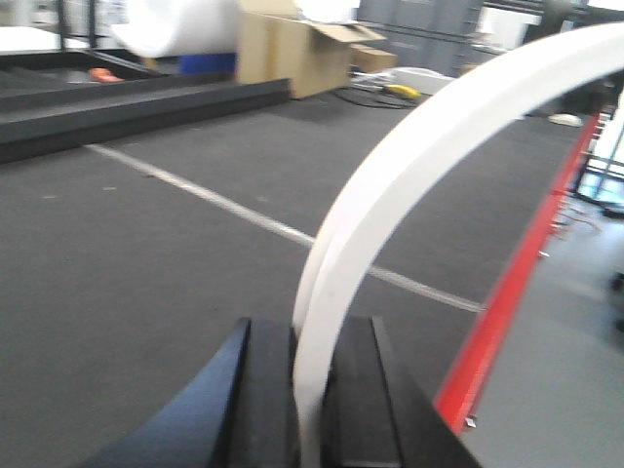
The real-world distance between the strip near column 419, row 142 and the spot at column 255, row 226 is approximately 31 inches.
Between the spot at column 243, row 312 and the spot at column 482, row 288, the distance is 15 inches.
Measured from the camera, the closer of the spot at column 420, row 374 and the strip near column 419, row 142 is the strip near column 419, row 142.
